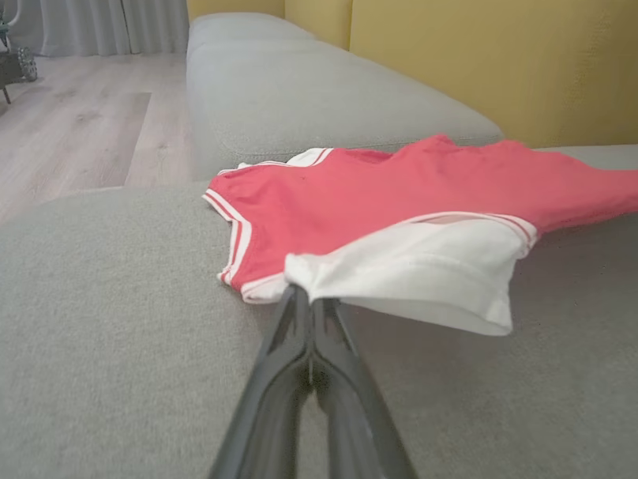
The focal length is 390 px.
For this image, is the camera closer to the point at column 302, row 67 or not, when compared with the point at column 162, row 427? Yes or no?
No

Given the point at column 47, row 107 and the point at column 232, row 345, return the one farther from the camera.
The point at column 47, row 107

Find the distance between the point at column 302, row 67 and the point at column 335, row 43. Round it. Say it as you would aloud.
Thirty-three inches

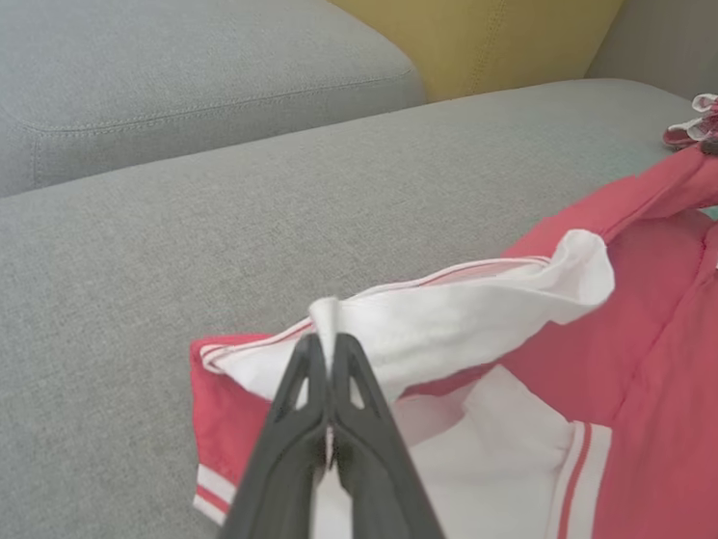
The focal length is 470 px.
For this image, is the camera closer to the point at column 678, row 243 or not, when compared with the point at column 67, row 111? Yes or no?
Yes

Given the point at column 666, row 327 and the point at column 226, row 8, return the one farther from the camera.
The point at column 226, row 8

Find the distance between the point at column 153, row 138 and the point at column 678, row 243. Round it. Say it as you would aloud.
Eighteen inches

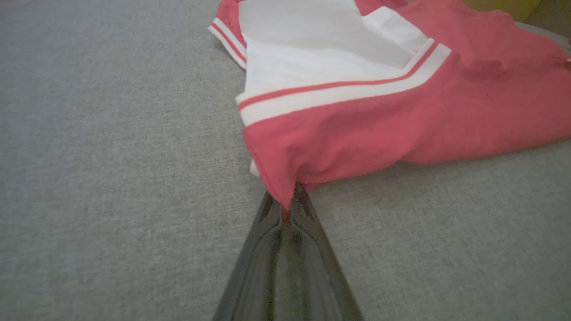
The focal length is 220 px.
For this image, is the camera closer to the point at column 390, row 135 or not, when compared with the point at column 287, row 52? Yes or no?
Yes

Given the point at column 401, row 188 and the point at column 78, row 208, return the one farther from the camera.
The point at column 401, row 188

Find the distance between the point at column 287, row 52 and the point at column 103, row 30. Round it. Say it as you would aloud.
Six inches

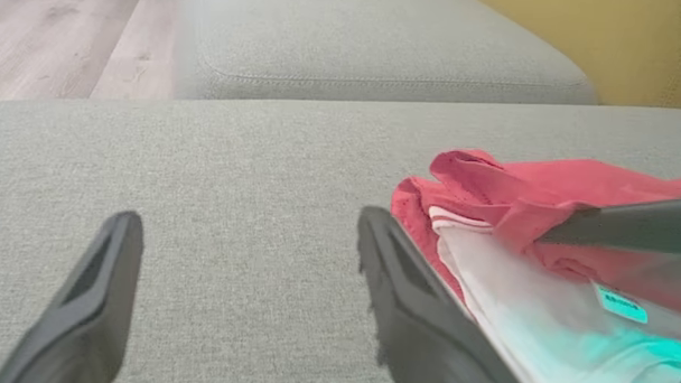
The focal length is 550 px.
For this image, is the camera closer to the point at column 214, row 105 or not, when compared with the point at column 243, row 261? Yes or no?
No

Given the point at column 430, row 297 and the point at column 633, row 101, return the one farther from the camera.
The point at column 633, row 101

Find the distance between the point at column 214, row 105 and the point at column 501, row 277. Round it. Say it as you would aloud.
Twelve inches

